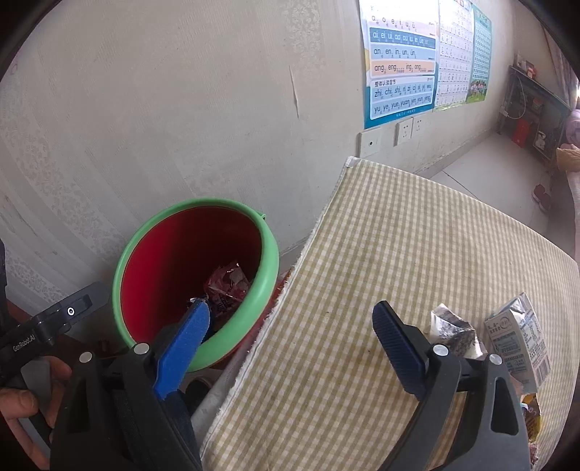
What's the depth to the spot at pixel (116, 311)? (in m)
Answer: 0.219
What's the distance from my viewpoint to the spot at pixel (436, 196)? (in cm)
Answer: 28.1
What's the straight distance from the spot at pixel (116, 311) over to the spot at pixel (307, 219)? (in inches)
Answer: 21.4
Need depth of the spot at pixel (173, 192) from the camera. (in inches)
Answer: 14.9
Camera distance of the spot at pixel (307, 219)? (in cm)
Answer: 65.7
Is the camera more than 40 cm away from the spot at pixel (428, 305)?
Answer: nope
